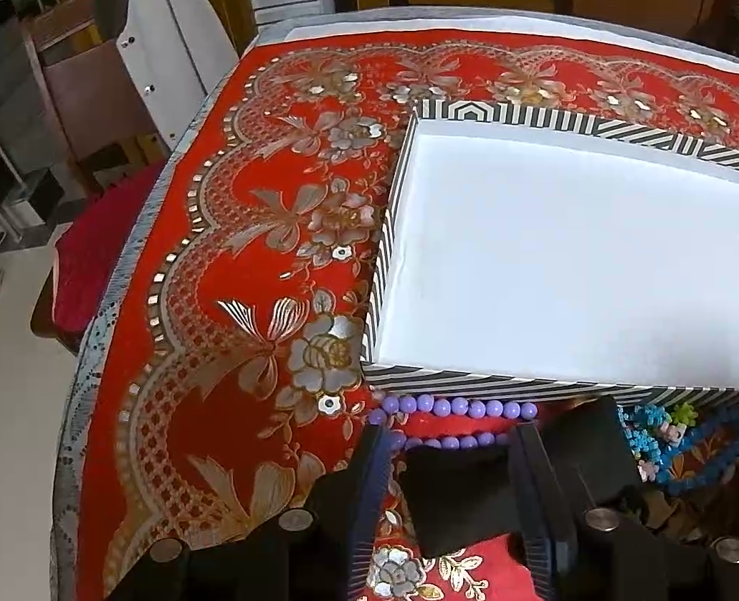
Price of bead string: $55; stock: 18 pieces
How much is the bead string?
The bead string costs $55.

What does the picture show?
A black gripper is over a table with a red floral cloth, near an open white-lined box, beaded strings and some black material.

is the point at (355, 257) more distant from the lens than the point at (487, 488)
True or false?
True

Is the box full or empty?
It looks empty.

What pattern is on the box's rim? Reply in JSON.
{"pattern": "black and white stripes"}

